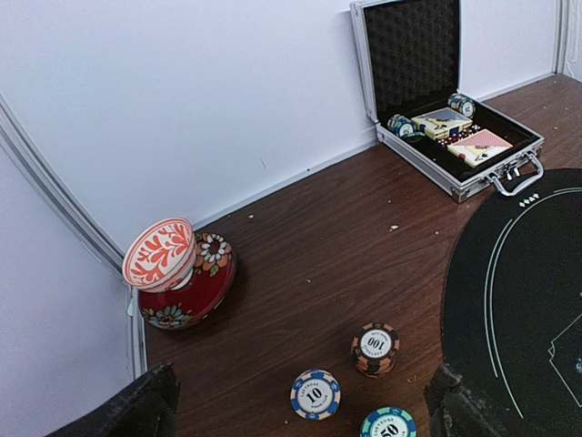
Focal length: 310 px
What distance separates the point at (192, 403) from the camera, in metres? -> From the viewpoint of this photo, the point at (192, 403) is 0.282 metres away.
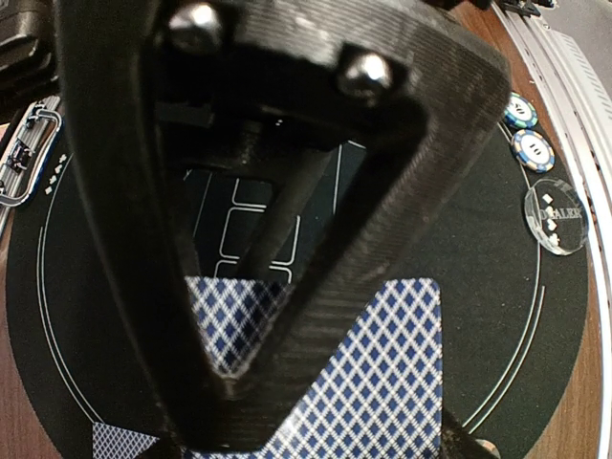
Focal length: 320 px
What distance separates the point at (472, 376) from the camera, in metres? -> From the viewpoint of this photo, the point at (472, 376) is 0.162 metres away.
